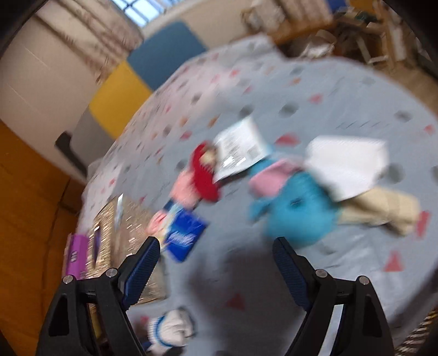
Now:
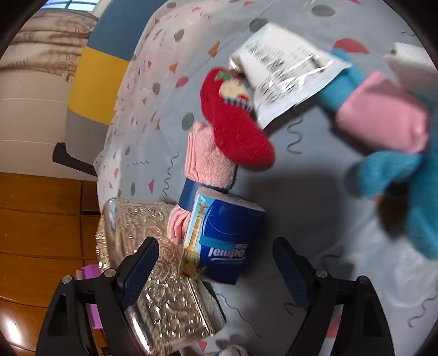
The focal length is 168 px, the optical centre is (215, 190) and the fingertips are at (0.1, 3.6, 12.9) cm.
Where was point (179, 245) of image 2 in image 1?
[155, 232]
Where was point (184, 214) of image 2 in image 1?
[163, 215]
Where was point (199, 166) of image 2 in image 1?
[179, 192]
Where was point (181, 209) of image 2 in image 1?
[163, 212]
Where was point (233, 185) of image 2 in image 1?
[195, 208]
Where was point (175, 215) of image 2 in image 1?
[157, 216]
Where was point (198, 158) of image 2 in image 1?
[180, 188]
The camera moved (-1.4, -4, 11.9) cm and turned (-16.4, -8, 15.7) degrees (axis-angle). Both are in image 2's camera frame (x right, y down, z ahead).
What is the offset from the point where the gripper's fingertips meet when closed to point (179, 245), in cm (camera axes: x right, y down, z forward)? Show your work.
Match in image 1: (155, 232)
Lens distortion: too large to triangulate
Depth by eye ≈ 15.5 cm
Right of the camera ≈ -3.5 cm
Down from the camera ≈ 5.3 cm
Offset = (right, down, depth) - fingertips = (-3.5, 5.3, 15.5) - (0.1, 3.6, 12.9) = (-3.6, 1.7, 2.6) cm
Between the fingers? no
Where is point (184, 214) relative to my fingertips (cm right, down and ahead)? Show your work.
Match in image 1: (163, 215)
Lens distortion: too large to triangulate
Depth by eye ≈ 14.7 cm
Right of the camera = (x - centre x) × depth / focal length = (184 - 215) × 14.7 / 168 = -2.7 cm
Down from the camera = (y - centre y) × depth / focal length = (214 - 190) × 14.7 / 168 = 2.1 cm
Offset = (right, down, depth) - fingertips = (-2.7, 2.1, 14.7) - (0.1, 3.6, 12.9) = (-2.8, -1.5, 1.8) cm
Between the fingers? no
